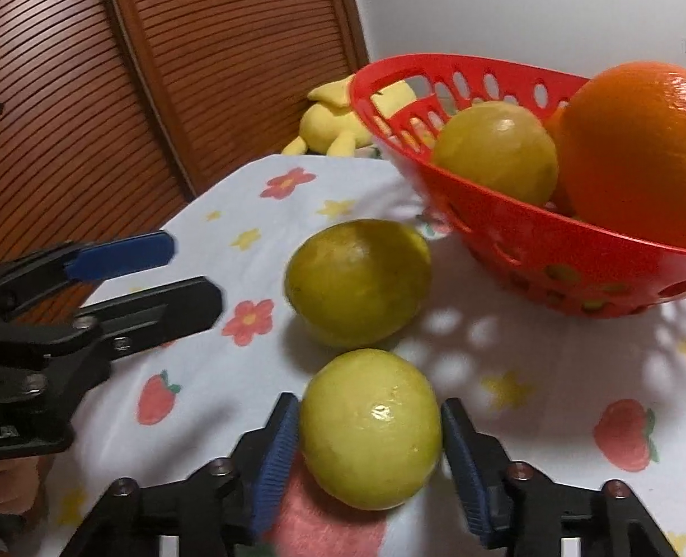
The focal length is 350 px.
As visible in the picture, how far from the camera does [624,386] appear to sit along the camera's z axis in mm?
112

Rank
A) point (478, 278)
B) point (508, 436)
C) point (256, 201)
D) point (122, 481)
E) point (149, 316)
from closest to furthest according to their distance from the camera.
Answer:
point (122, 481) < point (149, 316) < point (508, 436) < point (478, 278) < point (256, 201)

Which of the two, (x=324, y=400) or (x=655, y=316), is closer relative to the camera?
(x=324, y=400)

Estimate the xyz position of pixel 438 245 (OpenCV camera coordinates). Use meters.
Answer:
(0.058, -0.021, 0.207)

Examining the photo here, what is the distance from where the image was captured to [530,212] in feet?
0.247

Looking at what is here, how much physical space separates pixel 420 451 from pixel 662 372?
133 millimetres

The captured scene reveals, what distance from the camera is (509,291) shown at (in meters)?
0.168

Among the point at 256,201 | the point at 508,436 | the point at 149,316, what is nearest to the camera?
the point at 149,316

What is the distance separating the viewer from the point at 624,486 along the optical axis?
0.051 meters

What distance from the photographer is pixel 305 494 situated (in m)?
0.118

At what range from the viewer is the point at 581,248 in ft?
0.242

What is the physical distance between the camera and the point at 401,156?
10.6 cm

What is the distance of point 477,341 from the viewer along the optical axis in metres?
0.152

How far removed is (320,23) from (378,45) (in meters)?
1.185

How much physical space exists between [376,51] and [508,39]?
827 mm

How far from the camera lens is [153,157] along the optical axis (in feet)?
2.172

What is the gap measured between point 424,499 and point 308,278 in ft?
0.317

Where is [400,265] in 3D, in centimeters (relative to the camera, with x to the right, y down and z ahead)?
(2.3, -0.5, 13.7)

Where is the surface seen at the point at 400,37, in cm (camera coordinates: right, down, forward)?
(31.3, -147.8, 169.9)

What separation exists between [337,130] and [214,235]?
0.659 m

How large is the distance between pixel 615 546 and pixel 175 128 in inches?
32.67

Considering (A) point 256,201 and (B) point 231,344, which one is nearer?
(B) point 231,344

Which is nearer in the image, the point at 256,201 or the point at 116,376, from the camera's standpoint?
the point at 116,376
